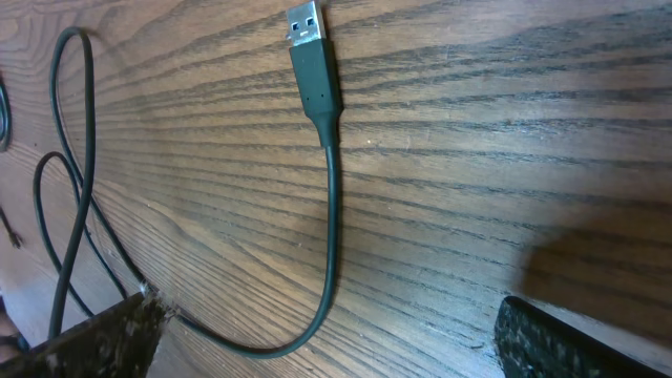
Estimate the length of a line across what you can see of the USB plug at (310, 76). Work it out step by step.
Physical size ≈ 1.5 cm
Endpoints: (296, 80), (336, 70)
Size in pixels = √((336 - 296)² + (80 - 70)²) = 41 px
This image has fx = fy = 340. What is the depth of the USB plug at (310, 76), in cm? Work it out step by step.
Distance from the camera = focal length × physical size / size in pixels = 340 × 1.5 / 41 = 12.4 cm
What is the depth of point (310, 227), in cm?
14.7
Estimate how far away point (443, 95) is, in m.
0.103
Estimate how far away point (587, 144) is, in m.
0.085
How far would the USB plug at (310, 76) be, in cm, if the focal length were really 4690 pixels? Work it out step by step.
Distance from the camera = focal length × physical size / size in pixels = 4690 × 1.5 / 41 = 171.6 cm
